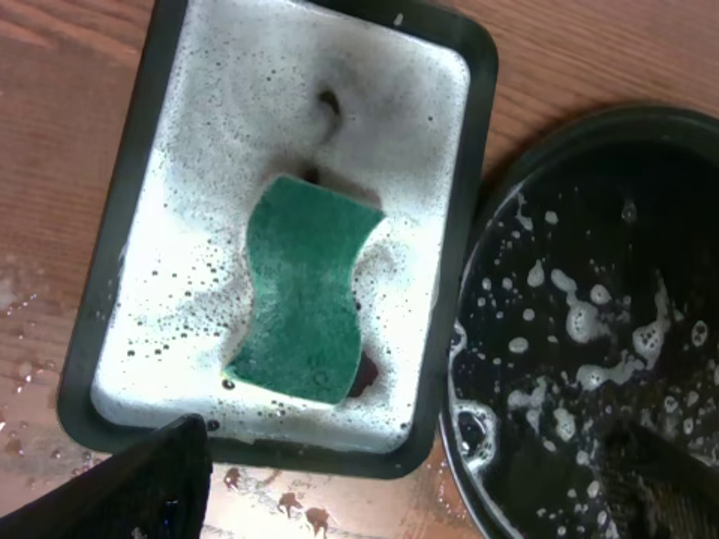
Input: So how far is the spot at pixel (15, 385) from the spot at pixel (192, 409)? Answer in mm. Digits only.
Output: 90
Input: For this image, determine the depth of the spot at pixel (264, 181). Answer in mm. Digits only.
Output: 286
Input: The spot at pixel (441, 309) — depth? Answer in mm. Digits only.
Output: 295
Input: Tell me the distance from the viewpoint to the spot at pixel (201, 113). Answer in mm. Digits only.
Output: 281
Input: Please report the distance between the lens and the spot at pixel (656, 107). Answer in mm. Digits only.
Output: 326
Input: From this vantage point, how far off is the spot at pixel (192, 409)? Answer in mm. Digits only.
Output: 271
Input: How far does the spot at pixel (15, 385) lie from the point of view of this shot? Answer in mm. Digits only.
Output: 270
